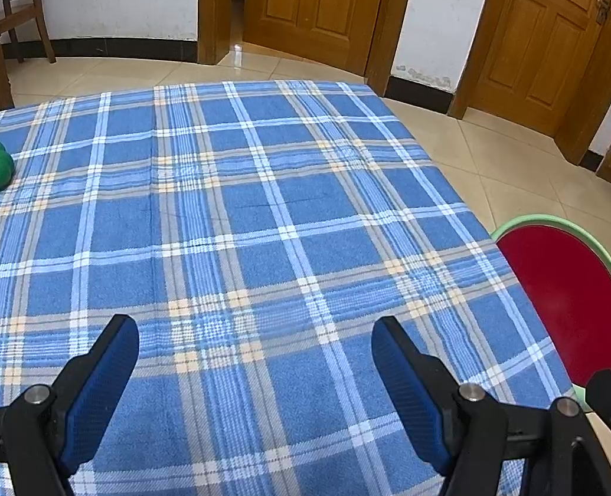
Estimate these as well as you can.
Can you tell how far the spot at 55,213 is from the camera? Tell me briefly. Around 242 millimeters.
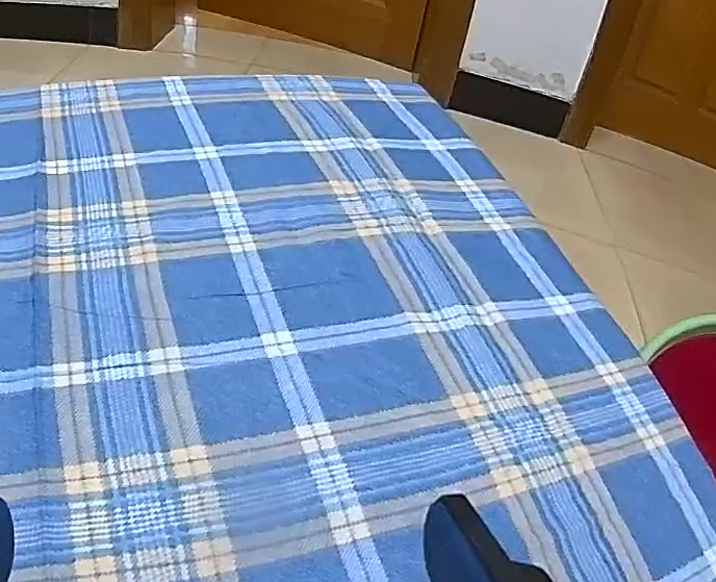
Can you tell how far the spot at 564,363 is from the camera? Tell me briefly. Around 294 millimeters.
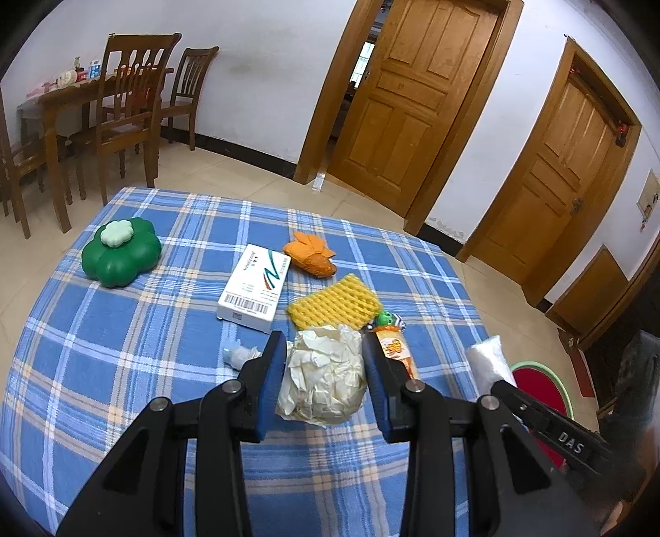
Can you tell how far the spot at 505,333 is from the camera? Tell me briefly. Around 1281 millimeters.
